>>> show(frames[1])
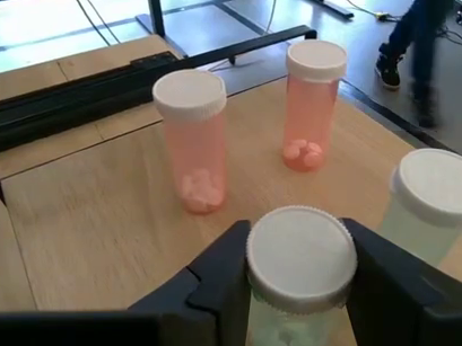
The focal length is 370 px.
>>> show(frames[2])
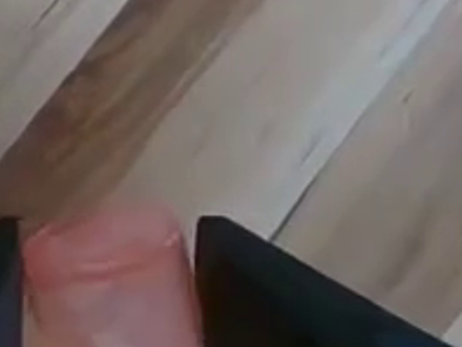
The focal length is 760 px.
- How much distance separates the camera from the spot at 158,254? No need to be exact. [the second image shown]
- 0.1 metres
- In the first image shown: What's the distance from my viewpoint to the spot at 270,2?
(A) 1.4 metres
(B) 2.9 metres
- B
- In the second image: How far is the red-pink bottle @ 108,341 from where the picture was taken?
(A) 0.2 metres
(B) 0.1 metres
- B
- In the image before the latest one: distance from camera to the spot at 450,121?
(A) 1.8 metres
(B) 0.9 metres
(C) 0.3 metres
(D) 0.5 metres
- A
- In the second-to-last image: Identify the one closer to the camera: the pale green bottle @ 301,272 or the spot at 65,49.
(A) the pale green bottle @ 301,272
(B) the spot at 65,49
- A
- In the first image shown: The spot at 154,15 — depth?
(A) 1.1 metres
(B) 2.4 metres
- B
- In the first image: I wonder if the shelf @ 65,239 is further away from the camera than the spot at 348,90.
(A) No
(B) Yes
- A
